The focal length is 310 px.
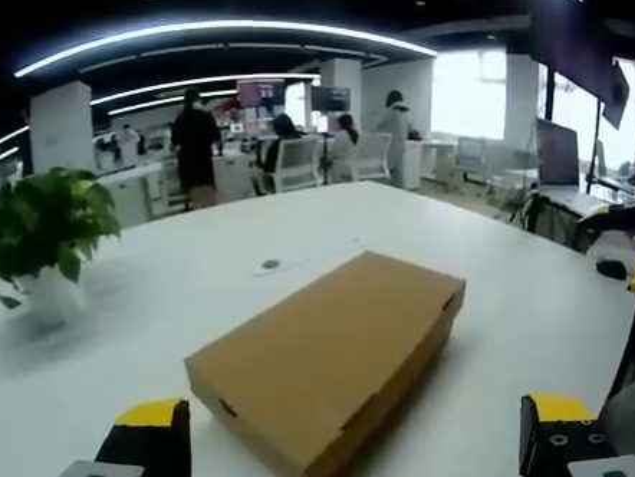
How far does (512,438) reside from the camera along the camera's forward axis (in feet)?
0.694

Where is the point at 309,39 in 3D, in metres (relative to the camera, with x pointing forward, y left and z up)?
(4.786, 0.266, 3.710)

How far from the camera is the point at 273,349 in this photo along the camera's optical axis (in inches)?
10.12

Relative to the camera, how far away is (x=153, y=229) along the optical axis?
91.3 centimetres

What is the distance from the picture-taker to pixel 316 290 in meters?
0.345

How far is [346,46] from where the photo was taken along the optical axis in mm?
5224

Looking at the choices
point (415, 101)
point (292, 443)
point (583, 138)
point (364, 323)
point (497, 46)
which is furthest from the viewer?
point (415, 101)

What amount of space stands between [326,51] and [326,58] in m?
0.735

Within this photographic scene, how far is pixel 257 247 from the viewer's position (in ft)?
2.318

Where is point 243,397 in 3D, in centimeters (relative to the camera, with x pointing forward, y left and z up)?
(20.6, 6.0, -12.0)

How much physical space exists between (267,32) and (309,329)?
5.449m

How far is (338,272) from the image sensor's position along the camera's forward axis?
15.21 inches

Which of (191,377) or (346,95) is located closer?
(191,377)

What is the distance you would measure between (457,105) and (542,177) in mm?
4953

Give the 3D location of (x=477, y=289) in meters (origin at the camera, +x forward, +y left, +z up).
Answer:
(0.488, -0.288, -0.089)

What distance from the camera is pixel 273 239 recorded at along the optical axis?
29.66 inches

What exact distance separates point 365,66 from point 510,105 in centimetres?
367.1

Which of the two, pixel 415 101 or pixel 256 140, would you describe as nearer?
pixel 256 140

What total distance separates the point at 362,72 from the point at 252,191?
16.717 feet

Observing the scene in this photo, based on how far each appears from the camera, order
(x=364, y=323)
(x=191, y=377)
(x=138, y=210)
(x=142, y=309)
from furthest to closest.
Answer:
(x=138, y=210), (x=142, y=309), (x=364, y=323), (x=191, y=377)

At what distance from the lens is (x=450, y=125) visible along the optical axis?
16.298 ft

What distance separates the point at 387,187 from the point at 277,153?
1675 mm
